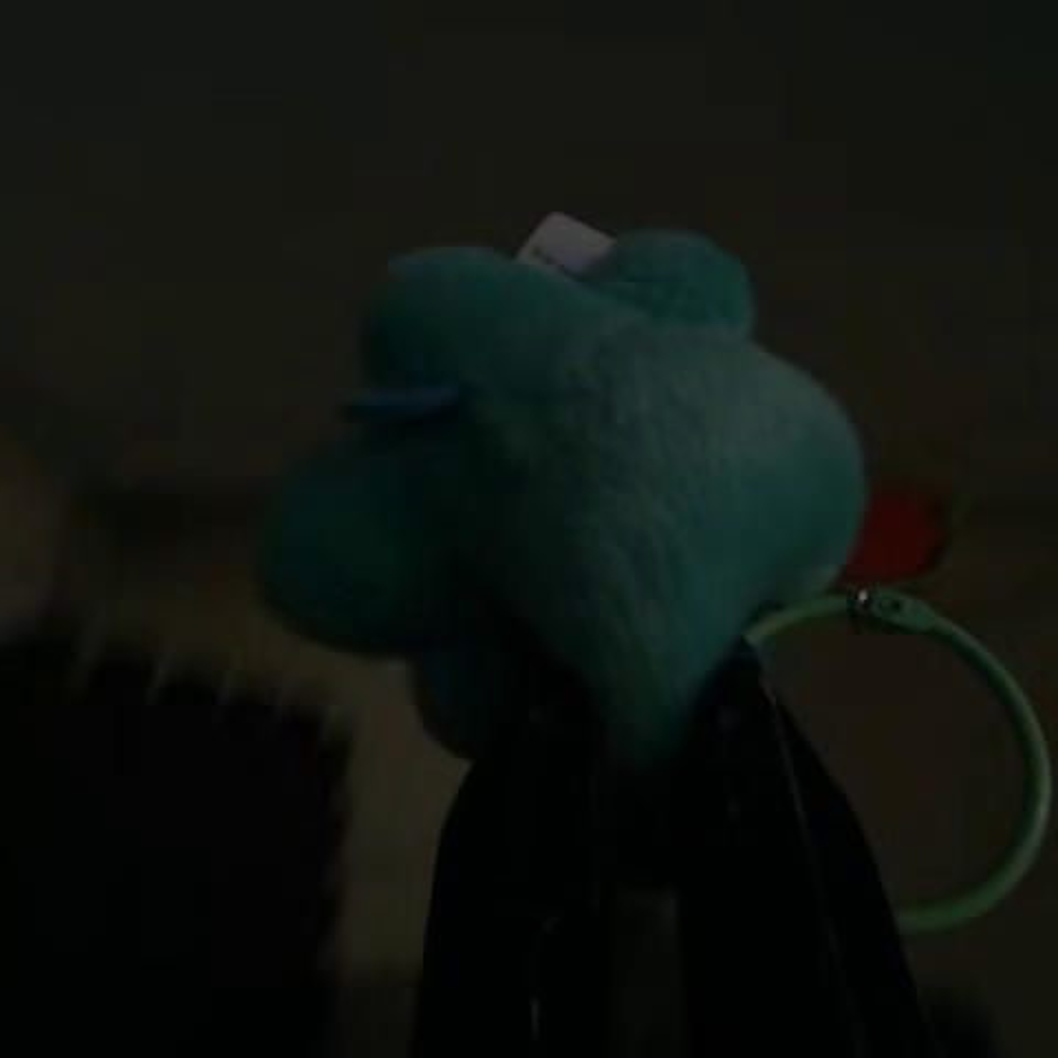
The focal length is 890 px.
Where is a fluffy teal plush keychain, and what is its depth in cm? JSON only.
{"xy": [580, 479], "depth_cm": 8.6}
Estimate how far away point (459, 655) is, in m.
0.11
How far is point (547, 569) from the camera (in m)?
0.09
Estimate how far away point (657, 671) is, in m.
0.08
